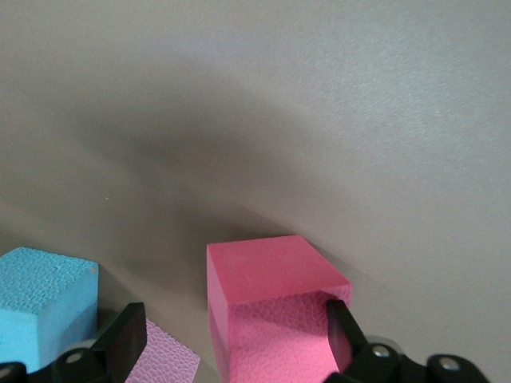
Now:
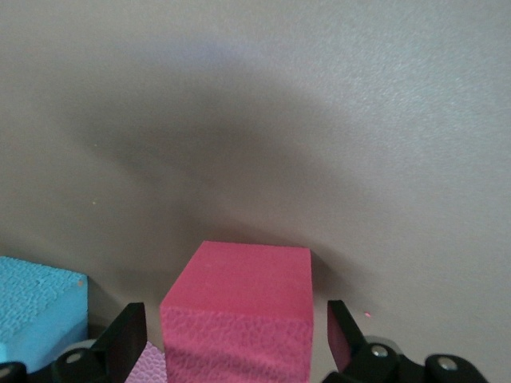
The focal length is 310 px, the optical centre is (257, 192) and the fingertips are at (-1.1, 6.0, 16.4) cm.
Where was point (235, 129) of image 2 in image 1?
[229, 135]
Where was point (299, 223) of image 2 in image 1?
[285, 214]
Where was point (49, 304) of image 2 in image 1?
[69, 285]
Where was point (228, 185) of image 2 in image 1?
[224, 182]
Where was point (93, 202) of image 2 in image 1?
[105, 197]
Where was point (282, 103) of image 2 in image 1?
[269, 113]
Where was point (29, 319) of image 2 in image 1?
[53, 297]
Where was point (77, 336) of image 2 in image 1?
[90, 317]
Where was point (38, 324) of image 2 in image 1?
[61, 301]
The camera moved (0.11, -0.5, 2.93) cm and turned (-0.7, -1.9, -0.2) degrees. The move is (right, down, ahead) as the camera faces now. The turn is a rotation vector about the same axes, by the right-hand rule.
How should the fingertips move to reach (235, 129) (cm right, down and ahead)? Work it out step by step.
Match in image 1: (229, 135)
Lens distortion: small
Corrected for the turn = (229, 135) rotated by (0.7, 1.9, 0.2) degrees = (239, 131)
Shift in x = 239 − 235 = 4 px, too small to triangulate
Estimated depth ≈ 15.1 cm
Right of the camera = (x − centre x) × depth ÷ focal length = (235 − 257) × 15.1 ÷ 310 = -1.1 cm
Down from the camera = (y − centre y) × depth ÷ focal length = (129 − 192) × 15.1 ÷ 310 = -3.1 cm
From the fingertips = (right, down, depth) − fingertips = (-1.1, -3.1, 15.1) − (-1.1, 6.0, 16.4) = (0.0, -9.1, -1.3) cm
Is that point where the fingertips would close? no
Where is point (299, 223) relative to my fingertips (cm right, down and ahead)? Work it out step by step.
Match in image 1: (285, 214)
Lens distortion: small
Corrected for the turn = (285, 214) rotated by (0.7, 1.9, 0.2) degrees = (295, 210)
Shift in y = 210 − 223 = -13 px
Pixels from centre = 210 − 192 = 18 px
Depth = (focal length × move down − pixels from centre × move ahead) ÷ shift = (310 × (-0.5) − 18 × 2.93) ÷ (-13) = (-155 − 52.74) ÷ (-13) = -207.74 ÷ (-13) = 16.0 cm
Right of the camera = (x − centre x) × depth ÷ focal length = (299 − 257) × 16.0 ÷ 310 = 2.2 cm
Down from the camera = (y − centre y) × depth ÷ focal length = (223 − 192) × 16.0 ÷ 310 = 1.6 cm
From the fingertips = (right, down, depth) − fingertips = (2.2, 1.6, 16.0) − (-1.1, 6.0, 16.4) = (3.3, -4.4, -0.4) cm
Is that point where the fingertips would close? no
